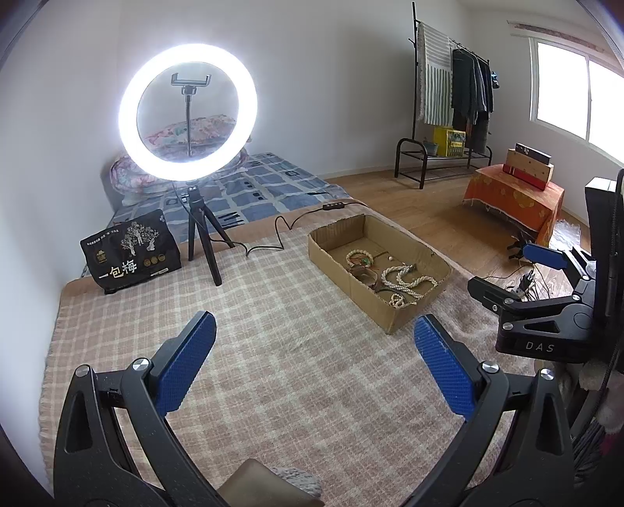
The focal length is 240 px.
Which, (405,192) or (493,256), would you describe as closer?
(493,256)

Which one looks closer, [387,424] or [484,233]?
[387,424]

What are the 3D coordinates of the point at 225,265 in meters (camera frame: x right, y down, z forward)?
(-0.196, 0.043, 0.516)

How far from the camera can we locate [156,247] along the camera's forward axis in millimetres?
462

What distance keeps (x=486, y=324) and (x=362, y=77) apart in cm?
203.8

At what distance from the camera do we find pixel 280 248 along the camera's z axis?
0.57m

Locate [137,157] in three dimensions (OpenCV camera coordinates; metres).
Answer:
(-0.312, -0.157, 0.322)

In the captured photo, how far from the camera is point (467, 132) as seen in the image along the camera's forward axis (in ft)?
6.28

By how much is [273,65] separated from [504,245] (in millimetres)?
1919

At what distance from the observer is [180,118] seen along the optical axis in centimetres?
120.4

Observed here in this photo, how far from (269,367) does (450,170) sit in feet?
9.02

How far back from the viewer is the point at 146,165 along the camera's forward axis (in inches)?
13.37

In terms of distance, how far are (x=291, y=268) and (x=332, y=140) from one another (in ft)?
5.38

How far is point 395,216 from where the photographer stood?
55.63 inches

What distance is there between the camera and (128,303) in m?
0.41

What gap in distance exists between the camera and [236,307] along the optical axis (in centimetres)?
41.2

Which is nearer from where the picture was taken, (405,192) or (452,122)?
(405,192)
